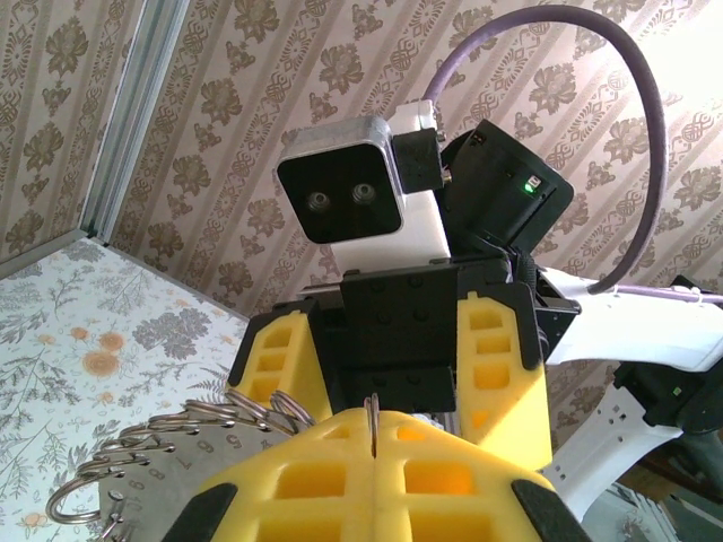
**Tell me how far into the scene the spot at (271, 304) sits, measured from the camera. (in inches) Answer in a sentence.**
The camera is separated from the spot at (271, 304) by 32.5in.

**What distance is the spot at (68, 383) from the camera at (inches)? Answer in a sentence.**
The camera sees the spot at (68, 383) at a depth of 19.8in.

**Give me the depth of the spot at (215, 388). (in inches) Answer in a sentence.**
Looking through the camera, the spot at (215, 388) is about 23.9in away.

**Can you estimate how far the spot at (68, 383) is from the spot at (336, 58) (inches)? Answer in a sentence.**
From the spot at (336, 58) to the spot at (68, 383) it is 21.8in.

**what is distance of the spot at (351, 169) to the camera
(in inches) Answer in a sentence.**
The distance from the camera to the spot at (351, 169) is 6.3in.

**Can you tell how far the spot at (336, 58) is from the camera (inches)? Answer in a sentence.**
The distance between the lens and the spot at (336, 58) is 25.3in.

